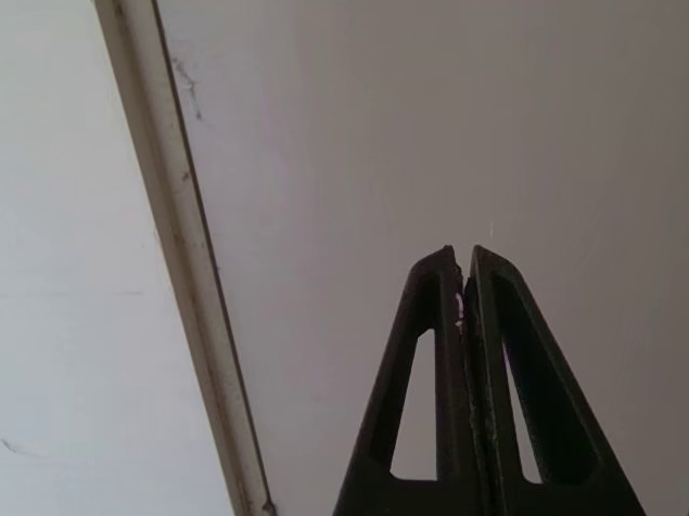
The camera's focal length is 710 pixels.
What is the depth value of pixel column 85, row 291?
68.1 cm.
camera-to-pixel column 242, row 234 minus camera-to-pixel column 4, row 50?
9.9 cm.
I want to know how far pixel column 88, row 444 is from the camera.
79.4 cm.
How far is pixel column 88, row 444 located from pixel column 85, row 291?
21.5 cm.
